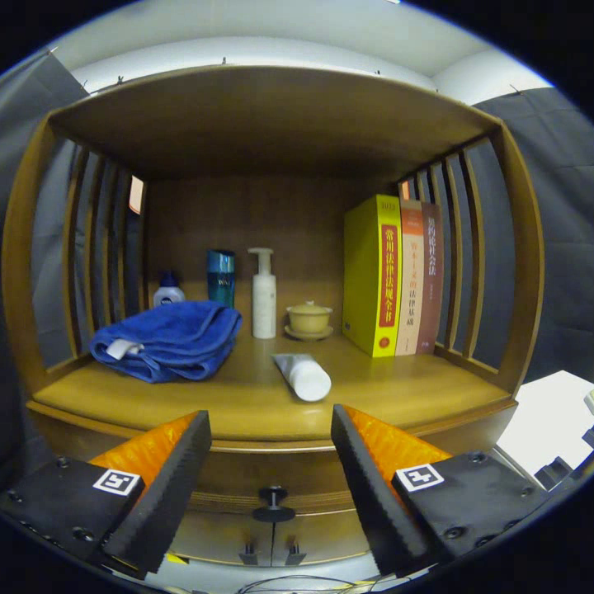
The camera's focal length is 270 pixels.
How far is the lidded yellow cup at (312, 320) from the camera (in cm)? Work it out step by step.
Real span ≈ 8.3 cm
Edge pixels: (284, 322), (330, 320)
Span in the image = √((330 - 284)² + (322 - 320)²) = 46 px
Depth = focal length × real span / span in the image = 270 × 8.3 / 46 = 48.7 cm
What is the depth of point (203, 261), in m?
0.53
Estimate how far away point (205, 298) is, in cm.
53.8
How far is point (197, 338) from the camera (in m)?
0.32
